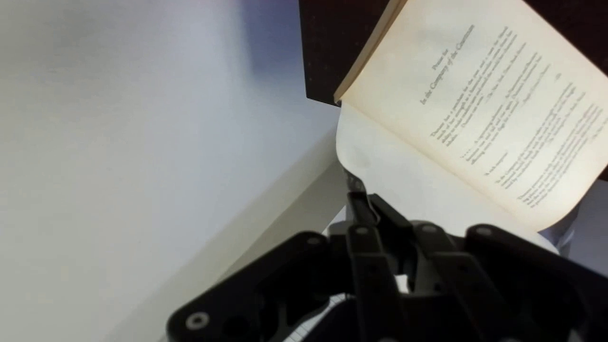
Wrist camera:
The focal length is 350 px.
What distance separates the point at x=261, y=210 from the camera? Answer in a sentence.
The point at x=261, y=210 lies at roughly 133.2 cm from the camera.
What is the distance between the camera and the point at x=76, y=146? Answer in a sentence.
Looking through the camera, the point at x=76, y=146 is about 71.7 cm away.
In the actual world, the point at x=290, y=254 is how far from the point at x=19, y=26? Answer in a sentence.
Measured point to point, the point at x=290, y=254 and the point at x=19, y=26 are 71.1 cm apart.
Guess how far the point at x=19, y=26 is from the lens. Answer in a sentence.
The distance between the lens and the point at x=19, y=26 is 57.5 cm.
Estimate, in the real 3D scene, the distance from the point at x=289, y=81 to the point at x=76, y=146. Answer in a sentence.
The straight-line distance between the point at x=289, y=81 and the point at x=76, y=146 is 69.6 cm.
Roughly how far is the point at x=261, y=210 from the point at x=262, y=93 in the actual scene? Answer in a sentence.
The point at x=262, y=93 lies at a distance from the point at x=261, y=210 of about 45.0 cm.
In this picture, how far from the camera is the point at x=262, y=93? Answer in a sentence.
The point at x=262, y=93 is at a depth of 112.1 cm.
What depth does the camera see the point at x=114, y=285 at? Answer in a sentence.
The point at x=114, y=285 sits 89.5 cm from the camera.
